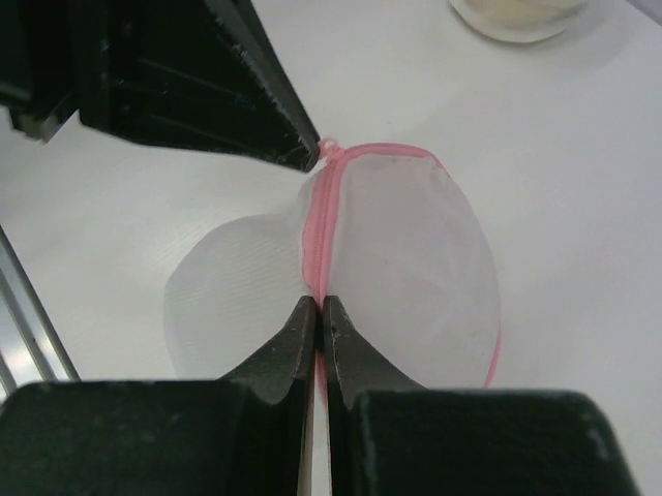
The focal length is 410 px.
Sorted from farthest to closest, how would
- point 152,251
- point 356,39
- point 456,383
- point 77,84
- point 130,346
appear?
point 356,39, point 152,251, point 130,346, point 456,383, point 77,84

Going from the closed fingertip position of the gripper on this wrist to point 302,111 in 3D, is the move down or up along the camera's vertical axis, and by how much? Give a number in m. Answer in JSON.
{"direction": "up", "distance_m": 0.076}

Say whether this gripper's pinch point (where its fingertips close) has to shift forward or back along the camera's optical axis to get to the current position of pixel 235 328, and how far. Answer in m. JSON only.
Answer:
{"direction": "forward", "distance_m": 0.207}

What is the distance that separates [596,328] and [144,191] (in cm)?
43.4

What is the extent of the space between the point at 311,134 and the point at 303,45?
0.341m

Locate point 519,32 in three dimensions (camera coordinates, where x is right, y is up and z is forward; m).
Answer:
(0.199, 0.231, 0.423)

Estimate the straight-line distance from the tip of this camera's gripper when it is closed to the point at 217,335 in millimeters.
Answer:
232

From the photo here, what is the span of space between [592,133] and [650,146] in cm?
5.7

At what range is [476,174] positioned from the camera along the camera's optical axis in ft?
1.296

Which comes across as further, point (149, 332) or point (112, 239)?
point (112, 239)

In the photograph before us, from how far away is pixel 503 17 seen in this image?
412mm

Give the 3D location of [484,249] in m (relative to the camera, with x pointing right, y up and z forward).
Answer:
(0.140, 0.002, 0.367)

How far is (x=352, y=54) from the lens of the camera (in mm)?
447

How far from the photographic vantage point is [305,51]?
0.450m

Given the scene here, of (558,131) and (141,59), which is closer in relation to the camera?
(141,59)

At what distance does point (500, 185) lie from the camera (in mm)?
391

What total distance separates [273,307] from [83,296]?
6.89 inches

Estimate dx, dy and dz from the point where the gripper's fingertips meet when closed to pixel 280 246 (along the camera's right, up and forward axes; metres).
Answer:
(-0.043, 0.025, 0.227)

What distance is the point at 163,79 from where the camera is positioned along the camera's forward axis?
0.450 ft

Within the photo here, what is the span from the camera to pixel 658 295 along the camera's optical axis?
353 millimetres

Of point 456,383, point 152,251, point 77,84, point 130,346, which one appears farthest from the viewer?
point 152,251

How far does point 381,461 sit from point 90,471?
2.2cm

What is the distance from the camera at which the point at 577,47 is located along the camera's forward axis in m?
0.444

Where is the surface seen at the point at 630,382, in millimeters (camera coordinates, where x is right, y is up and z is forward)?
(247, -108, 330)

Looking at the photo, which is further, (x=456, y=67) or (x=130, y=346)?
(x=456, y=67)

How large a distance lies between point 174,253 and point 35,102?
266 mm

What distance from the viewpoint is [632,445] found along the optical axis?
1.035ft
